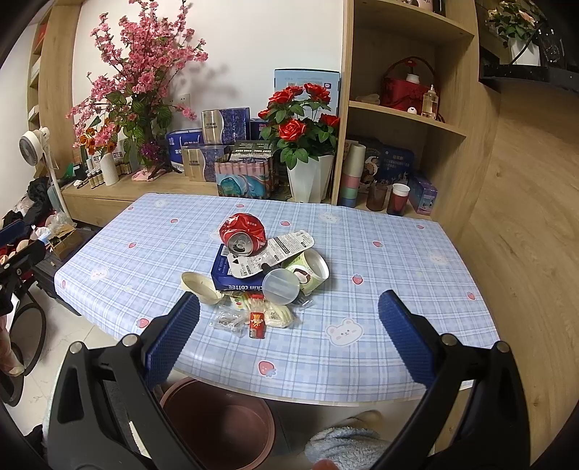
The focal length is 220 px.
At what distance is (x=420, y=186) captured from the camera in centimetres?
75.5

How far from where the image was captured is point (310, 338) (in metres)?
0.353

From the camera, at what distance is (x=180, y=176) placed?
103.3 centimetres

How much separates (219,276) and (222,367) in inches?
6.67

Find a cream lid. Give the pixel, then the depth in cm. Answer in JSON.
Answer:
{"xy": [199, 286], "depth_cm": 40.8}

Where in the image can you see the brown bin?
(221, 427)

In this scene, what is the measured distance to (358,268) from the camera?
0.499 m

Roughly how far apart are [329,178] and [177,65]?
86.8 cm

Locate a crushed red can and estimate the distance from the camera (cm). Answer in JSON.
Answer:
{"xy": [243, 231], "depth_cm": 41.9}

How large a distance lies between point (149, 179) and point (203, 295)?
0.961 metres

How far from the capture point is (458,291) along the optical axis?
0.427 m

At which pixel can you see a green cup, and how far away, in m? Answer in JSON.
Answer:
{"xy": [309, 269], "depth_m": 0.385}

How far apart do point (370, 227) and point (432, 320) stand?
1.122ft

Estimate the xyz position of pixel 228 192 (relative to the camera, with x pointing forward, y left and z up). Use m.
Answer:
(0.796, 0.228, 0.145)

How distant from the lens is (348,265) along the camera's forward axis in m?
0.508

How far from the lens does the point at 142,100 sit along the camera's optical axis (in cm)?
76.5

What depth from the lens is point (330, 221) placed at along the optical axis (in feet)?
2.182

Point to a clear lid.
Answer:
(281, 285)

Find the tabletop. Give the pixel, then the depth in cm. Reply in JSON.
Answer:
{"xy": [380, 260], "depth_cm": 52.3}

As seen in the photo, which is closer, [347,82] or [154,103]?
[347,82]

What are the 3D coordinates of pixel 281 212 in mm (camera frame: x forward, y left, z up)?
(701, 26, 63)

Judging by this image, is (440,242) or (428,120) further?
(440,242)

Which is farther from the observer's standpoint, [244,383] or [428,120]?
[428,120]
